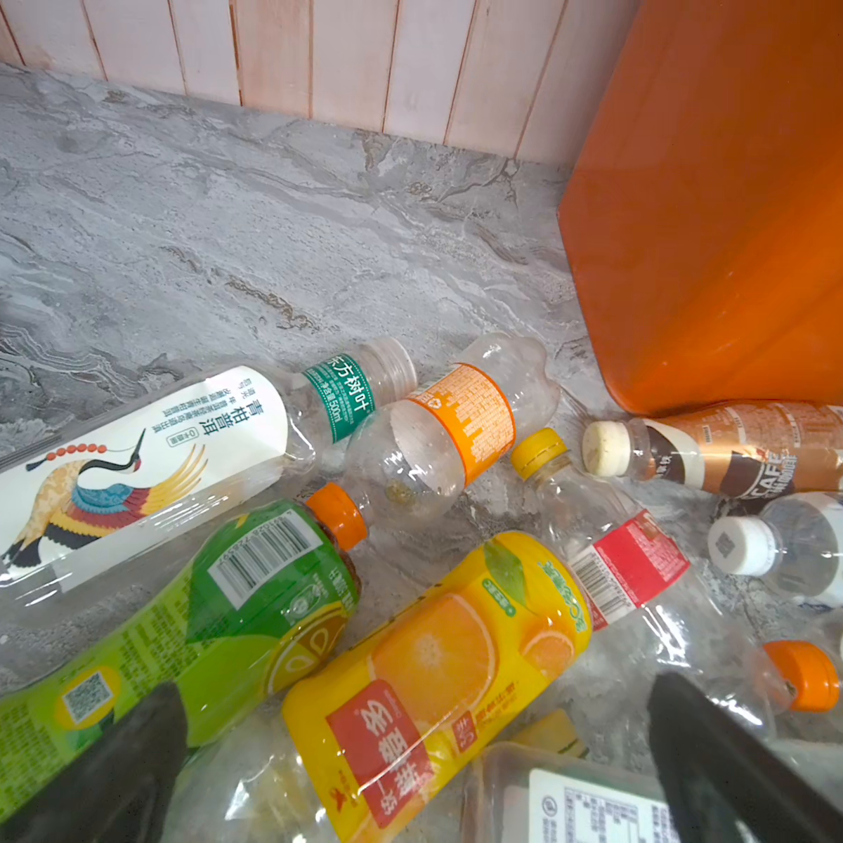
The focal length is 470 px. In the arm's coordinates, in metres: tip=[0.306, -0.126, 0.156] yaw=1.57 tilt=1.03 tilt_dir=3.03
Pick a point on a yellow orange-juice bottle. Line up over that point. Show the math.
Yellow orange-juice bottle: at (435, 679)
Where the gripper would land: (369, 728)
Error right in the image: about 0.025 m
Error up in the image: about 0.014 m
Image right, in the arm's axes = (cos(yaw), sin(yaw)) = (cos(1.57), sin(1.57)) = (0.001, 1.000)
Image up, in the arm's axes = (-sin(yaw), cos(yaw)) = (-1.000, 0.001)
Move = error right * image right + error up * image up = 0.025 * (0.001, 1.000) + 0.014 * (-1.000, 0.001) = (-0.014, 0.025) m
Goal = tip + move = (0.306, -0.126) + (-0.014, 0.025) = (0.292, -0.101) m
Length of the move = sqrt((-0.014)^2 + 0.025^2) = 0.029 m
Lined up to begin with (within 0.02 m)? 0.029 >= 0.02, so no
